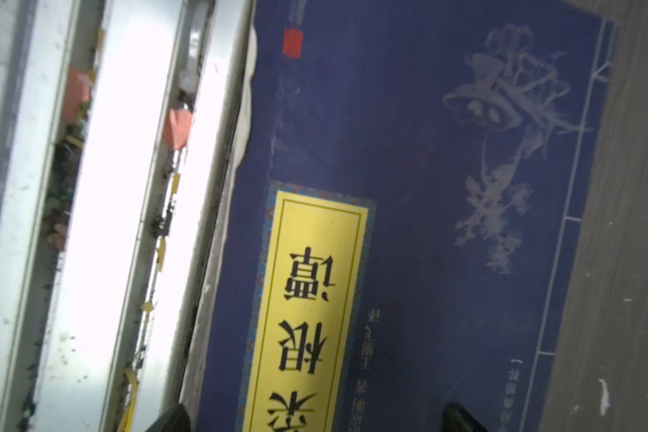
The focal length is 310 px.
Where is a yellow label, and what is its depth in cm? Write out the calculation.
Location: (317, 236)
Edge pixels: (254, 343), (343, 356)
Size in the image = √((343 − 254)² + (356 − 343)²) = 90 px
Actual size ≈ 3.1 cm
Distance = focal length × actual size / size in the image = 310 × 3.1 / 90 = 10.7 cm
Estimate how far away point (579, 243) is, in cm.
12.3
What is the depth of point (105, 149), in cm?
9.6
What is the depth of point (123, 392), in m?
0.103
